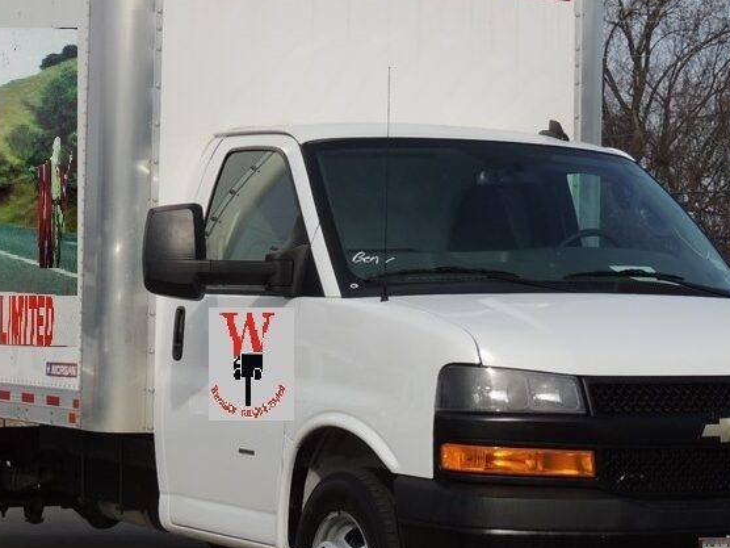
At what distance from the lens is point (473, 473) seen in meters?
6.81

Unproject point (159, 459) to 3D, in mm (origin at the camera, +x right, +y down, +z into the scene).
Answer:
(-896, 807, 8698)

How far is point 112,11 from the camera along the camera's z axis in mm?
8822

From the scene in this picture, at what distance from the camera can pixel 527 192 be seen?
841 cm

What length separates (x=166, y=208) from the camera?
7872mm

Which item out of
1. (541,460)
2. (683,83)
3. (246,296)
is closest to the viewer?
(541,460)

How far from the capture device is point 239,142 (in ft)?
28.5

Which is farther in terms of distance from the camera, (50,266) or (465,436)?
(50,266)

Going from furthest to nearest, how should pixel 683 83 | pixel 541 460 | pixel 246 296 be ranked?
pixel 683 83 → pixel 246 296 → pixel 541 460

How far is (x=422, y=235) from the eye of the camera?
26.1 feet

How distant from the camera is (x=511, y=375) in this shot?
6.81 meters

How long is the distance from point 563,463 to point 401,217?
1.60m

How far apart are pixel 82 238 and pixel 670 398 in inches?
126

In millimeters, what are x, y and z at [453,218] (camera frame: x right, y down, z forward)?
(363, -226, 8133)

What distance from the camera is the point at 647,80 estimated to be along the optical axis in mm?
48935

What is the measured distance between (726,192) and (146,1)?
135 ft

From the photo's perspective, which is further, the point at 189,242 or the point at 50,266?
the point at 50,266

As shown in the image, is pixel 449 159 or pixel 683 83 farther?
pixel 683 83

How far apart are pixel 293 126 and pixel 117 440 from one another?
5.95ft

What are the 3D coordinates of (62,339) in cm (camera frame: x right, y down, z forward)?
(-140, 30, 919)

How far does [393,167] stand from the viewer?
8.30m

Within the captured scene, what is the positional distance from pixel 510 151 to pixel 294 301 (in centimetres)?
139

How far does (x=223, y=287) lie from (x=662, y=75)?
41.9 metres
